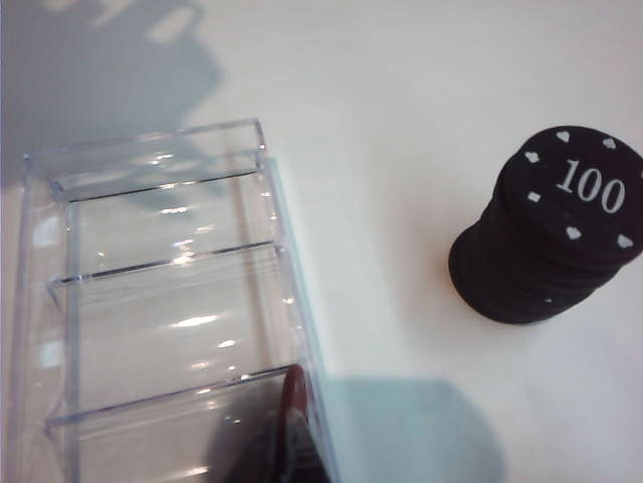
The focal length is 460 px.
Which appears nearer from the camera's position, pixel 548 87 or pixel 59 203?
pixel 59 203

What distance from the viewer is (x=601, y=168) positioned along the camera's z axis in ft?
0.384

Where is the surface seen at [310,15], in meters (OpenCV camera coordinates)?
(-0.008, -0.106, 0.217)

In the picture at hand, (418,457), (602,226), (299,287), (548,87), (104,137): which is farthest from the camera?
(548,87)

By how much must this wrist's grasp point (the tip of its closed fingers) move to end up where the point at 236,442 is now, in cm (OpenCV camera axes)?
(-1.7, 2.2, 3.8)

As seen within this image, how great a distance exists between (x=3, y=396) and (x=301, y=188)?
0.116 metres

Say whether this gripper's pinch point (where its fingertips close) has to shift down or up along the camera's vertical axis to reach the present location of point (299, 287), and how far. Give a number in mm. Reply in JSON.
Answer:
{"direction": "up", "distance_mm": 21}

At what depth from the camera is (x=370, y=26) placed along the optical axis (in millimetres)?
216

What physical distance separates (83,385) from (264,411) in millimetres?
55

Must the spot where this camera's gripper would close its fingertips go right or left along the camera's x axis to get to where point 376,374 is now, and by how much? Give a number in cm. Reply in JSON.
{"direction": "right", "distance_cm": 2.4}

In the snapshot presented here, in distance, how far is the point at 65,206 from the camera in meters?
0.165

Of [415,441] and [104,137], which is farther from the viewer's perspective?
[104,137]

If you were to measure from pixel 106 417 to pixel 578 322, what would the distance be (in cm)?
15.2

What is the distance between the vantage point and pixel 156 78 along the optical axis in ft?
0.639

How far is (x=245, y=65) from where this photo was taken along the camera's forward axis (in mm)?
201

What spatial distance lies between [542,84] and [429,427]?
156 mm

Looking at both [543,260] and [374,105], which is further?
[374,105]

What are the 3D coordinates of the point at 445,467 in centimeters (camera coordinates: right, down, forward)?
(3.4, 6.6, 13.3)

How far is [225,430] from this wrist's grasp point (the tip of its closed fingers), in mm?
48

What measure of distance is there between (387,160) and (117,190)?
10.3 centimetres

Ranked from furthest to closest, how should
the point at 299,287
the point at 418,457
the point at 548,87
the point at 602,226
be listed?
the point at 548,87
the point at 299,287
the point at 418,457
the point at 602,226

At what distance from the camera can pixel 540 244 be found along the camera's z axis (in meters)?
0.112

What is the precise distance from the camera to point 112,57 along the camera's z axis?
0.653ft

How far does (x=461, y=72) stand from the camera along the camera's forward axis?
205 millimetres

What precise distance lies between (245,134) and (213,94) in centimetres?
2.5

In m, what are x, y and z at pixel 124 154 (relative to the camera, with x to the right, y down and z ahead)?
(-0.078, -0.033, 0.177)

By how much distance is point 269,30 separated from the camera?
0.693ft
